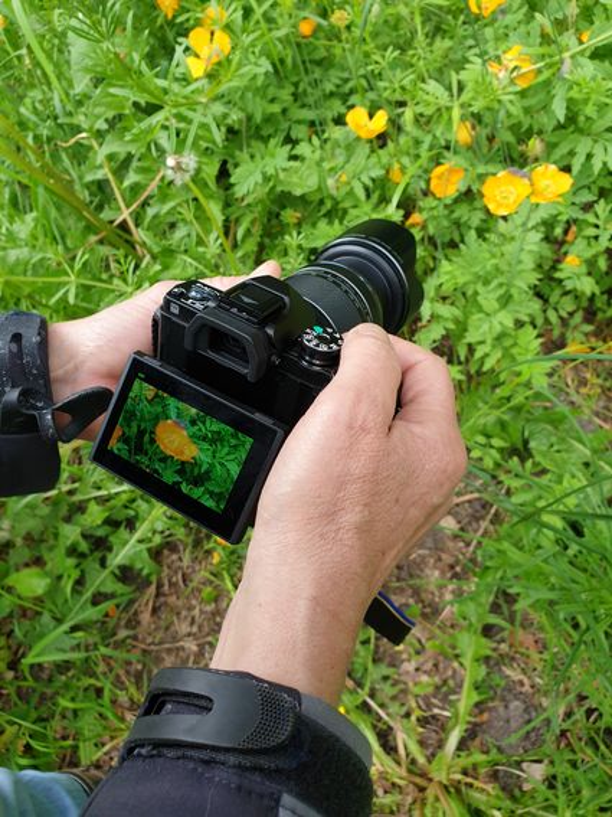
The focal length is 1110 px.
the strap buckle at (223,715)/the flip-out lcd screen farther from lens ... the flip-out lcd screen
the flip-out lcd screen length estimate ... 0.09 m
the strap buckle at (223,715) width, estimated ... 0.03 m
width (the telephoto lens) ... 0.07 m
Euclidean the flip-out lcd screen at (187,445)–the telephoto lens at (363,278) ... 0.17 m
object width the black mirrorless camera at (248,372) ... 0.13 m
